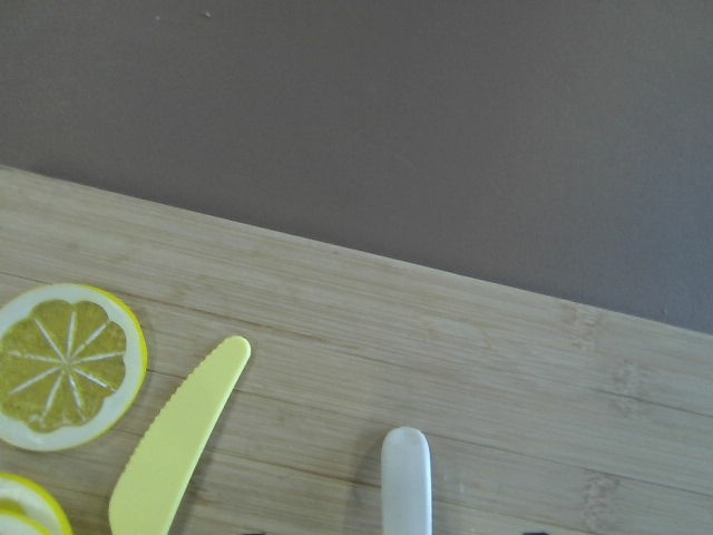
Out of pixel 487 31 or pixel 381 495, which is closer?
pixel 381 495

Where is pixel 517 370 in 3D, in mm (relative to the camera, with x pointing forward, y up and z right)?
(200, -39, 62)

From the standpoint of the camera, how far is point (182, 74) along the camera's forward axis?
230mm

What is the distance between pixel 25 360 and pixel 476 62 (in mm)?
226

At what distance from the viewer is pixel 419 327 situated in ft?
0.655

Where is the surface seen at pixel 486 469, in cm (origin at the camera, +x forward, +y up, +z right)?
(19.1, -7.3, 4.8)

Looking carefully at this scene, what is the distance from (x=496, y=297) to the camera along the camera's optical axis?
0.206 m

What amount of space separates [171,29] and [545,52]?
0.177m

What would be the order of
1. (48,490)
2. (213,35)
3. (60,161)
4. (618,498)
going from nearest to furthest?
(48,490) < (618,498) < (60,161) < (213,35)

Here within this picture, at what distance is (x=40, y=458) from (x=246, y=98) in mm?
161

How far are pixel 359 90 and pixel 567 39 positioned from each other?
110 millimetres

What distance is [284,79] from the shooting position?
0.234m

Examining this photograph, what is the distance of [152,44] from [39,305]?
0.126m

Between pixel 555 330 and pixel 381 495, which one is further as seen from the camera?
pixel 555 330

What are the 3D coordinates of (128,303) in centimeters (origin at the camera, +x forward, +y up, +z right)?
(18.9, -1.2, -8.3)

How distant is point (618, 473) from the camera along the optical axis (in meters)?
0.195

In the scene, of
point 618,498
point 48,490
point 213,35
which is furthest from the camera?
point 213,35

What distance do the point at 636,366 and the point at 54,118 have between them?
261 mm

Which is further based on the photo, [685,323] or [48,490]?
[685,323]

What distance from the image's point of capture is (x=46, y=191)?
0.196m

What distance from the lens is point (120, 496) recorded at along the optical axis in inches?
6.71

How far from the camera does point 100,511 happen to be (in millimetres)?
172

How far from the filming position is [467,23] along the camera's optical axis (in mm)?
252
